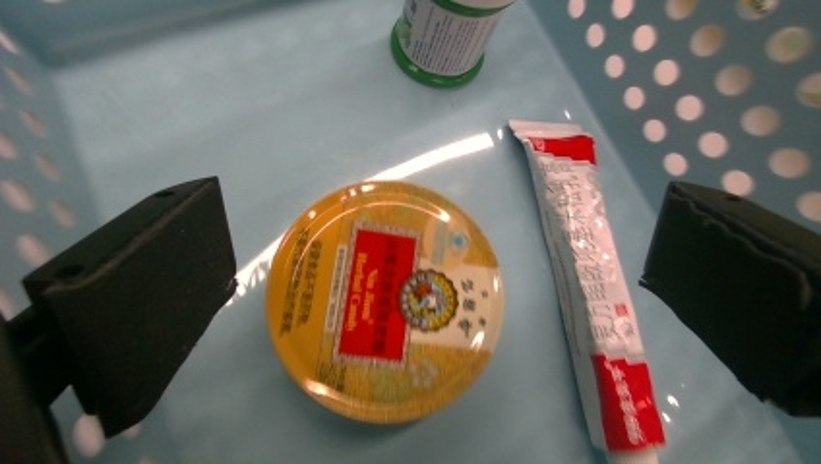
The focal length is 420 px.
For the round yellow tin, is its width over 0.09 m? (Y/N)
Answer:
N.
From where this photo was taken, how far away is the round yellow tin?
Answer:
0.122 m, roughly.
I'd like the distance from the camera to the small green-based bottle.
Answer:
Somewhere near 0.147 m.
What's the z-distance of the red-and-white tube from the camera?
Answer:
About 0.141 m.
